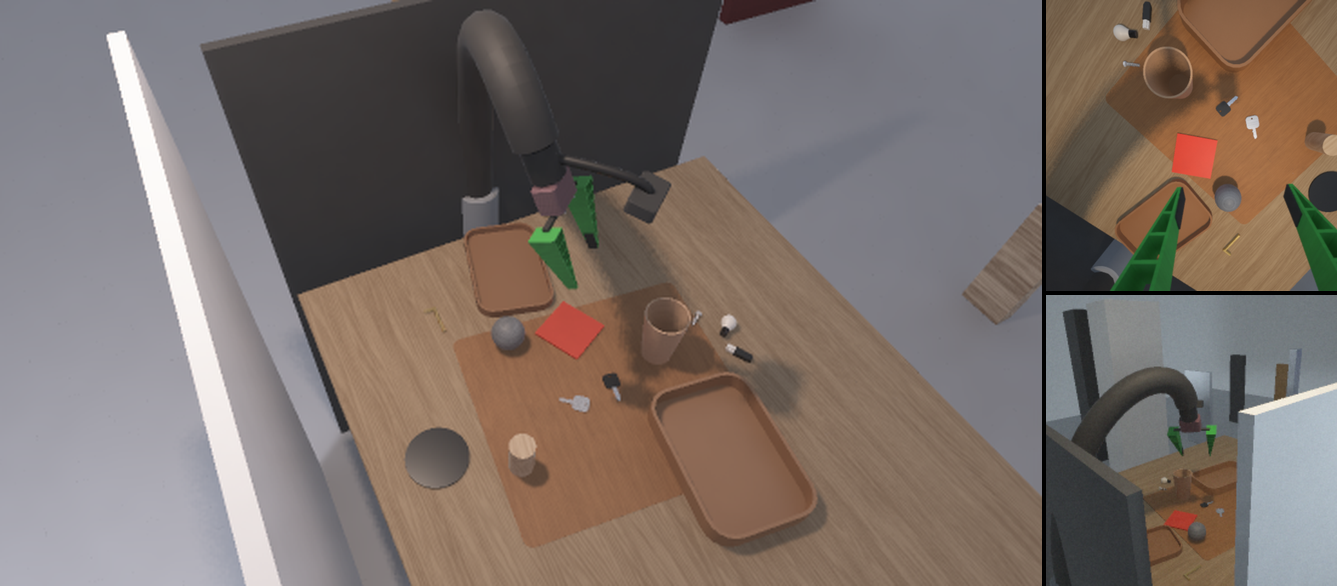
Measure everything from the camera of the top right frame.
Moving straight along its axis, the tool tip reaches the level of the ball after 13.1 cm.
Centering the tool tip on the tray at (1152, 208) calls for a sideways translation of 16.4 cm left.
The arm's lateral step to align the jaws with the cylinder is 19.2 cm right.
The remaining forward travel before the fingers are even with the cylinder is 17.6 cm.
Only counting the approach direction, the key at (1225, 107) is forward of the fingertip plane by 25.8 cm.
